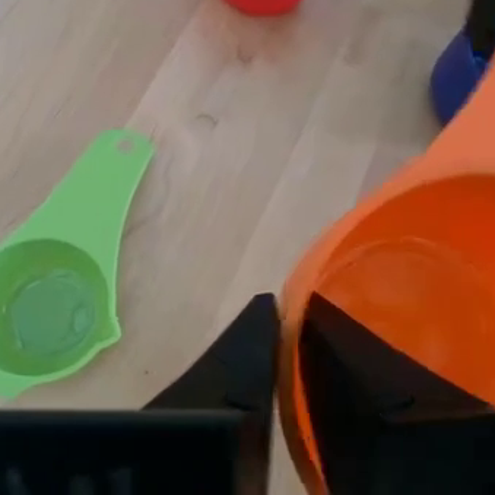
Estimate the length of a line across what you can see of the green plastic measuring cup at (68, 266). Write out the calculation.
Actual span ~ 5.9 cm
Edges: (23, 223), (116, 312)
Span in pixels = sqrt((116 - 23)**2 + (312 - 223)**2) = 129 px
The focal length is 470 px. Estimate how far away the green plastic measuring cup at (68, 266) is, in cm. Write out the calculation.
Distance from the camera = focal length * actual span / span in pixels = 470 * 5.9 / 129 = 21.5 cm
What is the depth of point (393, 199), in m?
0.10
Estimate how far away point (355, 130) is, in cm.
29.4
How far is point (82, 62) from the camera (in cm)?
27.6
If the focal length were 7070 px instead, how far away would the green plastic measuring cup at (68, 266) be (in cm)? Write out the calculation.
Distance from the camera = focal length * actual span / span in pixels = 7070 * 5.9 / 129 = 323.4 cm
